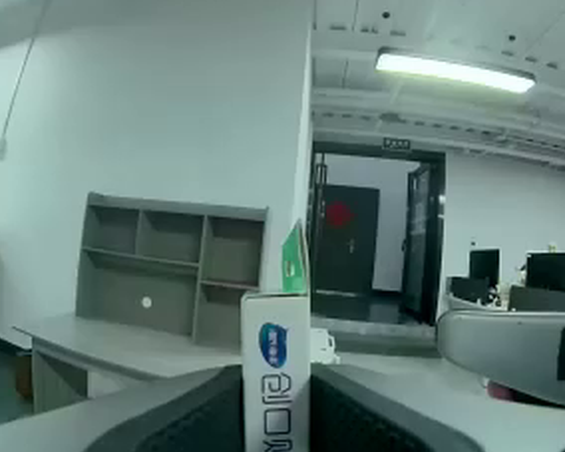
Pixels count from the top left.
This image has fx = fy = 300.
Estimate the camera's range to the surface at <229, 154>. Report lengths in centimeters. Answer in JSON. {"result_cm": 130.6}
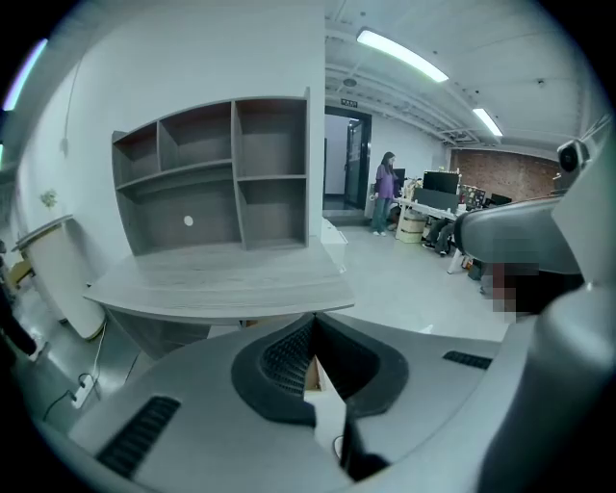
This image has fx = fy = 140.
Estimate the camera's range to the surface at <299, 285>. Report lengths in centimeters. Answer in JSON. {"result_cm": 37.1}
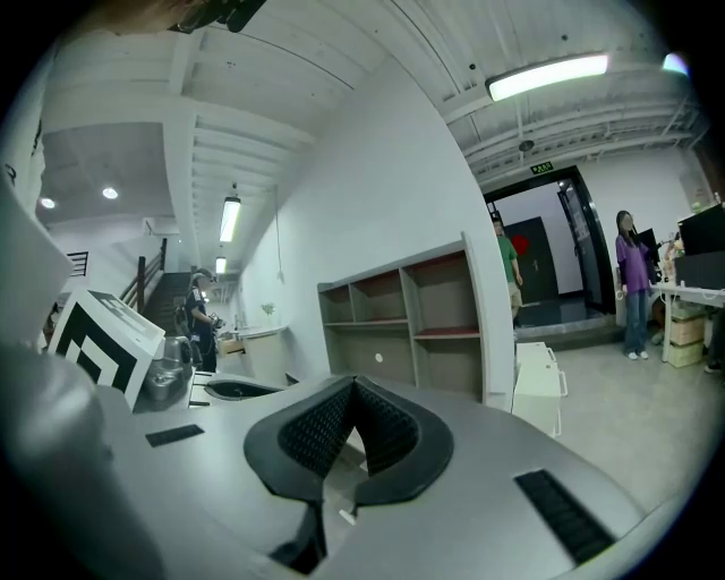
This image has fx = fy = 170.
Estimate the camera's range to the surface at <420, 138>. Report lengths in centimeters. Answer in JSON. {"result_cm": 61.1}
